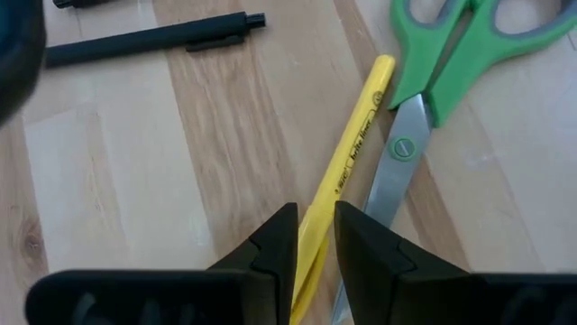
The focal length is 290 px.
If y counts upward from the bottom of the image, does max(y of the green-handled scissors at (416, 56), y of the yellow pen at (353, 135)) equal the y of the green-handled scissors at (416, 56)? Yes
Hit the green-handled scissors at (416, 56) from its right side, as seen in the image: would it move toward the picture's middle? Yes
